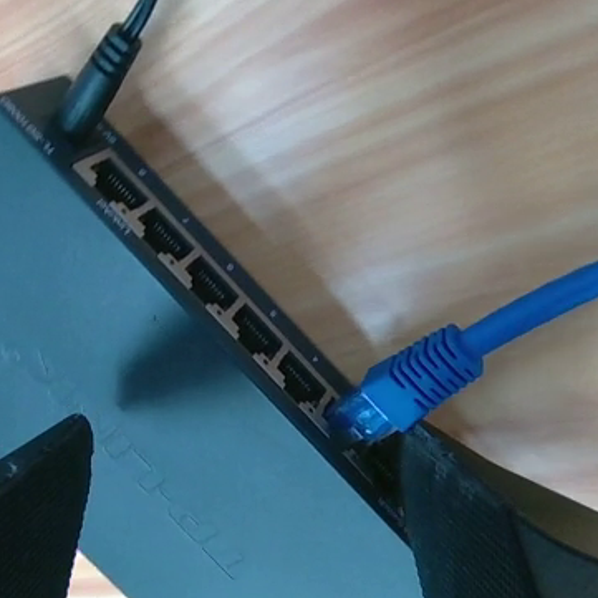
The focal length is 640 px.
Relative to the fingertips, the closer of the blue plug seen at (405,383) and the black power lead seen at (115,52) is the blue plug.
